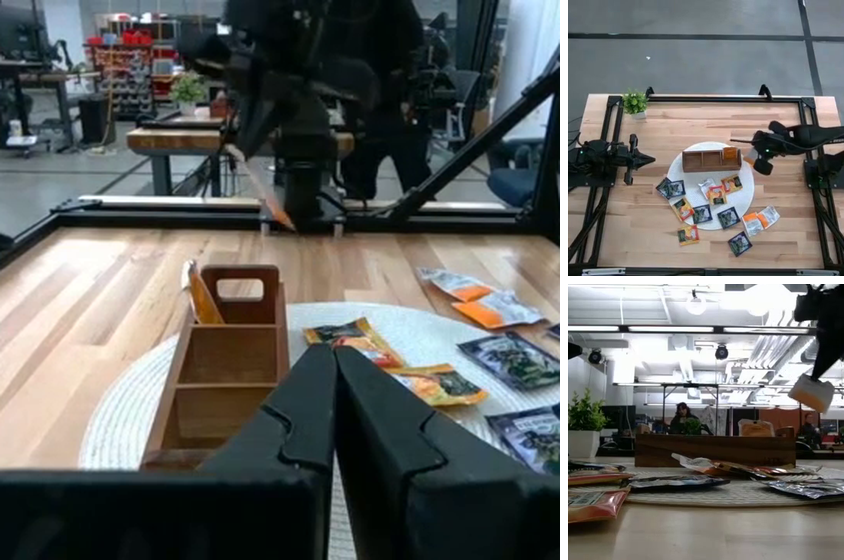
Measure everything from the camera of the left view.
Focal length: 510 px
What lateral offset do the fingertips have to make up to be aligned with the box located at (221, 366)? In cm, please. Digits only. Positive means right.
-6.6

Estimate how much forward motion is left before the fingertips come level with the box located at (221, 366). In cm, please. Digits only.
24.0

